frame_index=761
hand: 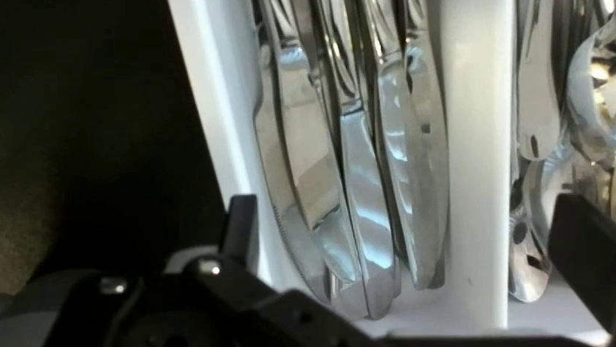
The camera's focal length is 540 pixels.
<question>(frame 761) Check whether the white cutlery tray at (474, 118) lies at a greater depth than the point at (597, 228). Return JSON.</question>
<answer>{"estimate": true}</answer>
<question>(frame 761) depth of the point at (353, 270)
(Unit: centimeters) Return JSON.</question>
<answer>{"estimate_cm": 23.9}</answer>
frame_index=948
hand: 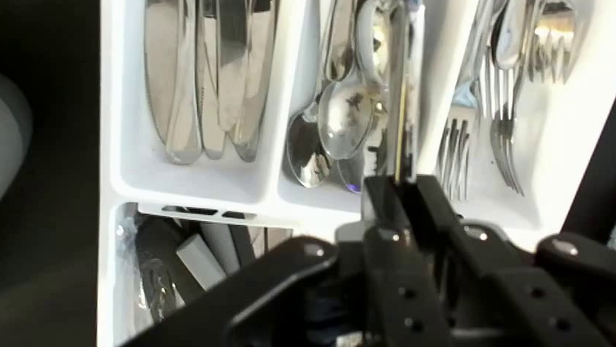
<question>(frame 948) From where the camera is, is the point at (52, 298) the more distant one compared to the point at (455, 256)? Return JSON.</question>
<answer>{"estimate": true}</answer>
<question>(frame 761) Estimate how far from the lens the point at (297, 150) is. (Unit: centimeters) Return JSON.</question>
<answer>{"estimate_cm": 20.7}</answer>
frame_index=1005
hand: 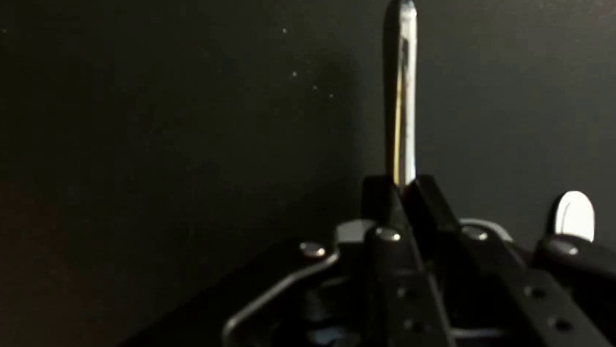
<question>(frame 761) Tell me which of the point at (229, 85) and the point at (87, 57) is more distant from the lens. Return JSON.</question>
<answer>{"estimate": "point at (87, 57)"}</answer>
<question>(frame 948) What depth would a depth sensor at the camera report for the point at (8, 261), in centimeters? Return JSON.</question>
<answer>{"estimate_cm": 37.7}</answer>
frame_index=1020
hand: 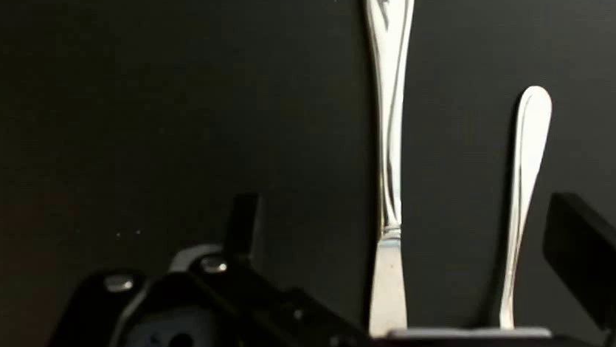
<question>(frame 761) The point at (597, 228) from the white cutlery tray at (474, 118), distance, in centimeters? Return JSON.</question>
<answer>{"estimate_cm": 7.0}</answer>
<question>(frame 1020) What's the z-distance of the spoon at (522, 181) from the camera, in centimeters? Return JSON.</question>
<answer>{"estimate_cm": 25.3}</answer>
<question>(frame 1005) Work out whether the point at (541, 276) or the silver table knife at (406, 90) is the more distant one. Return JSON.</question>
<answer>{"estimate": "silver table knife at (406, 90)"}</answer>
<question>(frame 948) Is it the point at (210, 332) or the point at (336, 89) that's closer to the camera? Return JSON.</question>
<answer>{"estimate": "point at (210, 332)"}</answer>
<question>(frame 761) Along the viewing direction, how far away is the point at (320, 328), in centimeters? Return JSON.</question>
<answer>{"estimate_cm": 8.9}</answer>
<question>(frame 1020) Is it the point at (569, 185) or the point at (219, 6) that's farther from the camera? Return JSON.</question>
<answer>{"estimate": "point at (569, 185)"}</answer>
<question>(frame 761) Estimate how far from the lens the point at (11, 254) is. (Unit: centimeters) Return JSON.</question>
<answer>{"estimate_cm": 22.6}</answer>
